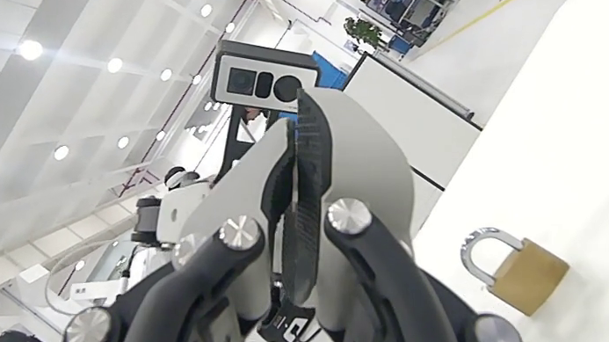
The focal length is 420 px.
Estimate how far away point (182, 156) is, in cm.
645.6
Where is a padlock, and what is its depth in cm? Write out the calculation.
Location: (528, 274)
Opposite edges: (492, 292), (526, 239)
Size in the image = √((526 − 492)² + (292 − 239)²) = 63 px
Real size ≈ 4.2 cm
Depth = focal length × real size / size in the image = 420 × 4.2 / 63 = 28.0 cm
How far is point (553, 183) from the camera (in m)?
0.340
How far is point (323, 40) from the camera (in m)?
6.367
